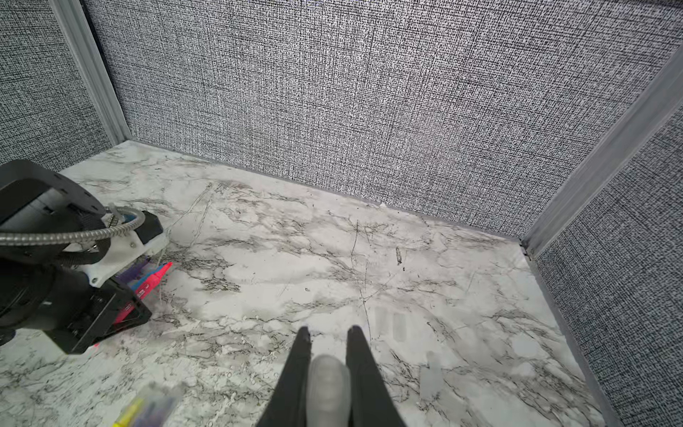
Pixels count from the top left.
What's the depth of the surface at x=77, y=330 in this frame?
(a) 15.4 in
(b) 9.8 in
(b) 9.8 in
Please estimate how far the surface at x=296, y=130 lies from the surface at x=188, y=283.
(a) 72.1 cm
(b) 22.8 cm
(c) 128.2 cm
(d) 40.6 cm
(d) 40.6 cm
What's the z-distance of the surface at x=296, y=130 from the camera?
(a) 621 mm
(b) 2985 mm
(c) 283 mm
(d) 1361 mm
(a) 621 mm
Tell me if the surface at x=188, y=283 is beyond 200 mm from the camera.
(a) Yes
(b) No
(a) Yes
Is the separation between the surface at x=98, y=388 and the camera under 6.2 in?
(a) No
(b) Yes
(a) No
